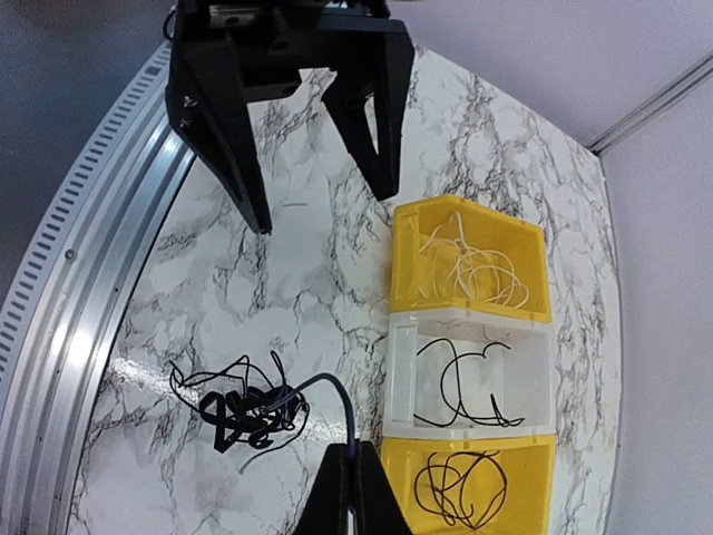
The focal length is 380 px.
**Is it pixel (625, 119) or pixel (232, 441) that's closer to the camera?**
pixel (232, 441)

**Where along the depth axis is pixel (375, 304), counting from the camera, in millimeters?**
about 402 millimetres

**what depth is pixel (71, 288) at
I need it in millimeters.**
about 298 millimetres

**Along the viewing direction, how far away is pixel (509, 482), in millimeters?**
about 361 millimetres

**If I drew a straight line from pixel (232, 441) to pixel (71, 288), how long would it be, in millimeters?**
about 208 millimetres

**Pixel (509, 482) and pixel (58, 388): distance, in millimeters?**
about 473 millimetres

**Tell me which of pixel (565, 504) and pixel (58, 388) sits nearer to the lens.**
pixel (58, 388)

